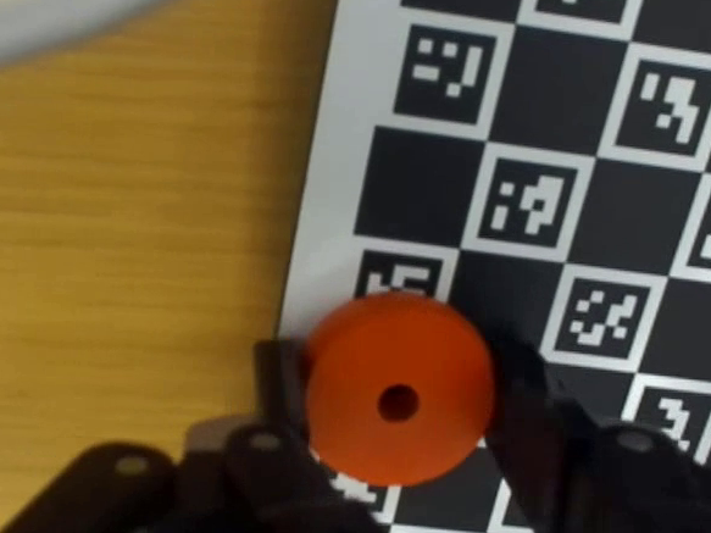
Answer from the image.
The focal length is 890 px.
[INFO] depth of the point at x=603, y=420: 7.2 in.
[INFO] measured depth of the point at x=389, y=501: 7.2 in.
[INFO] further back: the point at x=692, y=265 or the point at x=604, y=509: The point at x=692, y=265.
